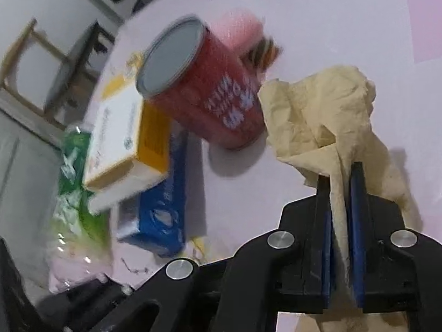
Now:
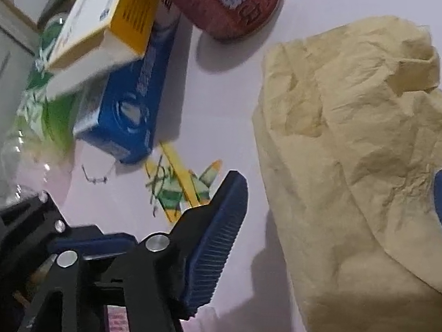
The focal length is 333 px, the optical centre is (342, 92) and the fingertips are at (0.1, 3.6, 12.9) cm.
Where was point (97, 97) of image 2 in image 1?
[133, 209]
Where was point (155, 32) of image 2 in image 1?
[171, 145]
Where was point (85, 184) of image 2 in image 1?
[128, 273]
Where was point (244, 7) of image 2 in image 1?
[243, 125]
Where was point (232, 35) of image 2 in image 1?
[237, 145]
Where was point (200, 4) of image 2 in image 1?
[206, 127]
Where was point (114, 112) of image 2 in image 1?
[149, 219]
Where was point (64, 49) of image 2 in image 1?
[97, 171]
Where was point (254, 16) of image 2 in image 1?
[252, 129]
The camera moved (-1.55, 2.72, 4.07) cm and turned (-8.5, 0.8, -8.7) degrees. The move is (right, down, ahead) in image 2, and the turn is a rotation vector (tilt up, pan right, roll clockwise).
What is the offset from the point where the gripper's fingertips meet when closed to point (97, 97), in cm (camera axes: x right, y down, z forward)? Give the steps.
In image 1: (133, 209)
Lens distortion: too large to triangulate
Depth ≈ 15.6 cm
Right of the camera ≈ -14.4 cm
Down from the camera ≈ 0.3 cm
Offset = (right, down, depth) - fingertips = (-14.4, 0.3, 15.6) - (0.1, 3.6, 12.9) = (-14.5, -3.3, 2.7) cm
Is that point where the fingertips would close? no
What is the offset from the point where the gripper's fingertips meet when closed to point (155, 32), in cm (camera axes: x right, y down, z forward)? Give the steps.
In image 1: (171, 145)
Lens distortion: too large to triangulate
Depth ≈ 21.2 cm
Right of the camera ≈ -13.7 cm
Down from the camera ≈ -4.4 cm
Offset = (right, down, depth) - fingertips = (-13.7, -4.4, 21.2) - (0.1, 3.6, 12.9) = (-13.8, -8.0, 8.3) cm
Is that point where the fingertips would close? no
